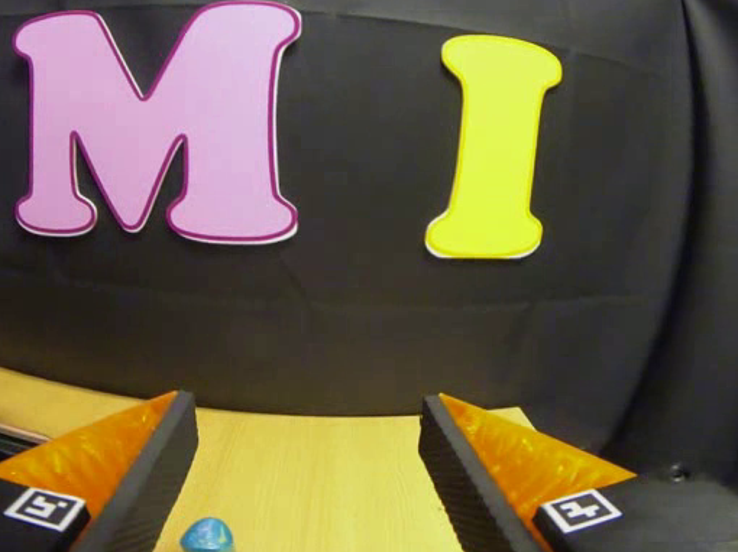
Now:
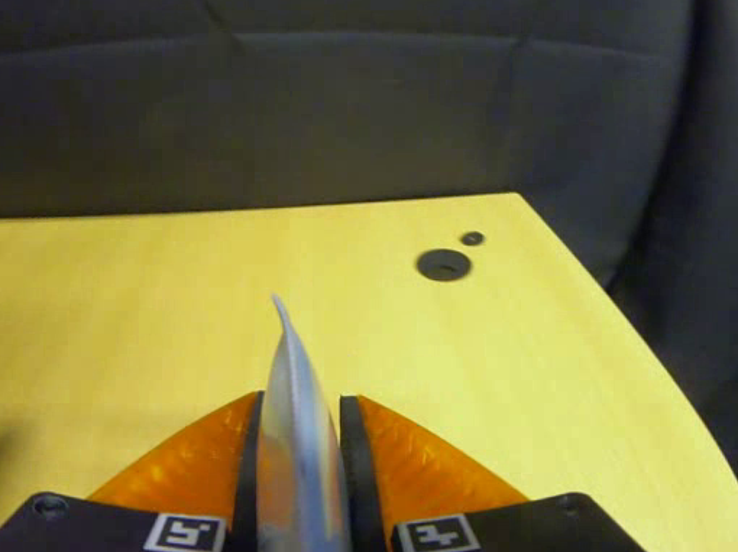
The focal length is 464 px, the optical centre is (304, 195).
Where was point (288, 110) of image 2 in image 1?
[347, 355]
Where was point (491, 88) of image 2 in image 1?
[504, 339]
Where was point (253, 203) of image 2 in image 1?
[308, 414]
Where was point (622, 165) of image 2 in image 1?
[611, 380]
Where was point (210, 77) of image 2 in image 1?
[291, 328]
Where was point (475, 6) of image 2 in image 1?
[500, 281]
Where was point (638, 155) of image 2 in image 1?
[625, 370]
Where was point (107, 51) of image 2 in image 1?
[213, 299]
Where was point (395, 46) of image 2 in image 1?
[434, 313]
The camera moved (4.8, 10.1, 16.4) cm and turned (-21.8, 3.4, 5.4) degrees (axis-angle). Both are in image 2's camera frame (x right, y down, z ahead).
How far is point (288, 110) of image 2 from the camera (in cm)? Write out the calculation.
Match in image 1: (347, 355)
Lens distortion: too large to triangulate
Depth by eye ≈ 46.6 cm
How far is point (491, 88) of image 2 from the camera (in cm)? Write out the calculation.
Match in image 1: (504, 339)
Lens distortion: too large to triangulate
Depth by eye ≈ 46.5 cm
